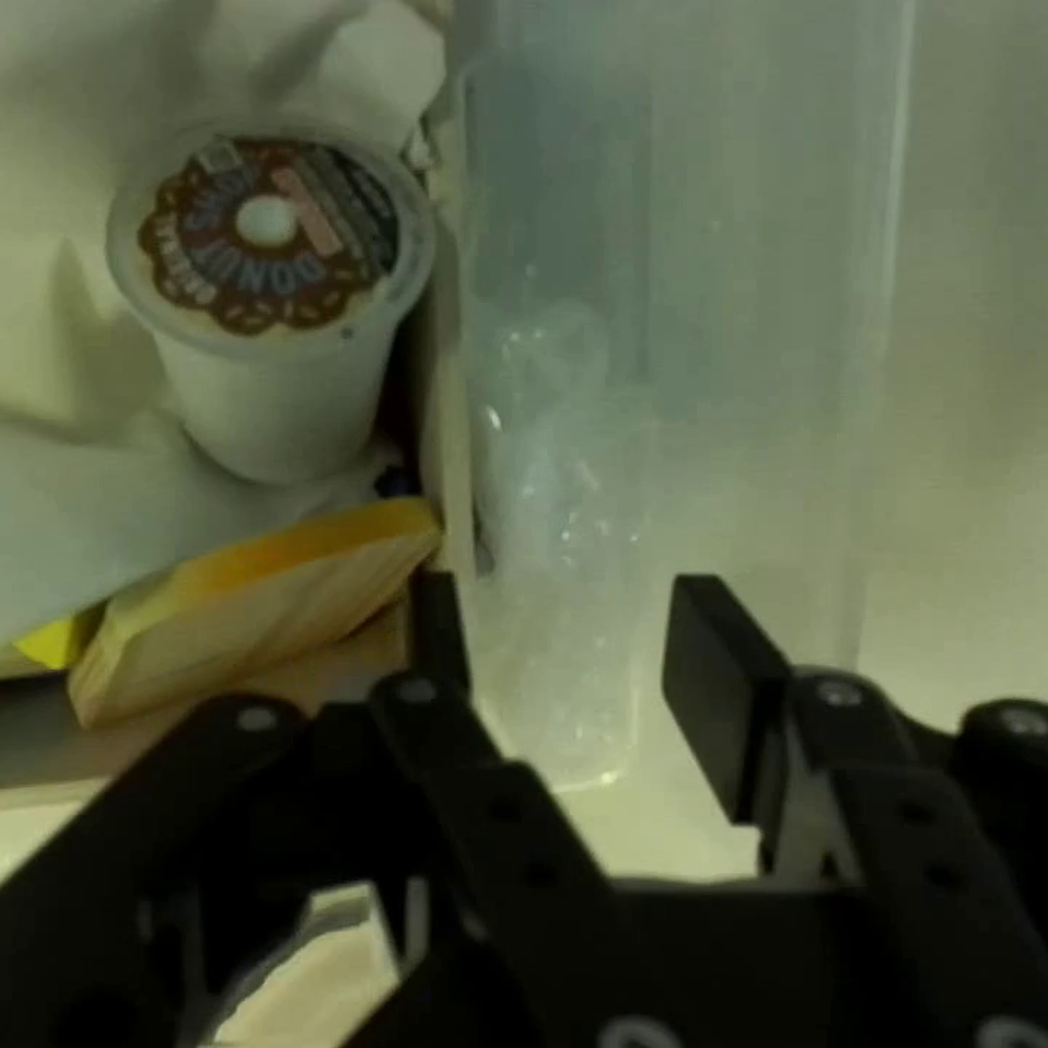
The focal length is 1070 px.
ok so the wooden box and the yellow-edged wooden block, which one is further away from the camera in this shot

the wooden box

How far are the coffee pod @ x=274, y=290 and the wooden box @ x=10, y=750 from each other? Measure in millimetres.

103 mm

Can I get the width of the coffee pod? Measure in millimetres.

45 mm

